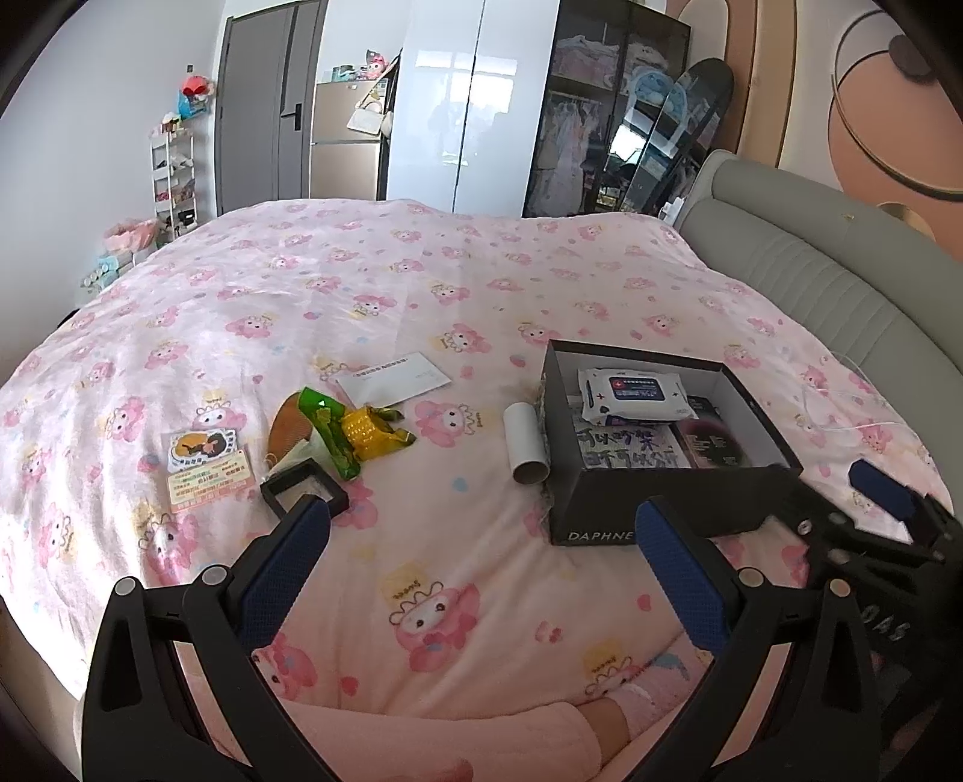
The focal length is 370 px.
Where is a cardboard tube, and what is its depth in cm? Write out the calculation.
Location: (527, 443)
Opposite edges: (506, 446), (545, 440)
Size in pixels = √((545 − 506)² + (446 − 440)²) = 39 px
True size ≈ 4.5 cm
Distance from the camera = focal length × true size / size in pixels = 370 × 4.5 / 39 = 42.7 cm
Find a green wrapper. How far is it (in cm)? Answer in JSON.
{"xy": [331, 431], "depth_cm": 38.1}
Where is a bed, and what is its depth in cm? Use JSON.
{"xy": [422, 289], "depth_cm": 72.2}
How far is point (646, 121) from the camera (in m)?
1.533
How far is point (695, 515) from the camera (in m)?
0.331
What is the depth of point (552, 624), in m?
0.271
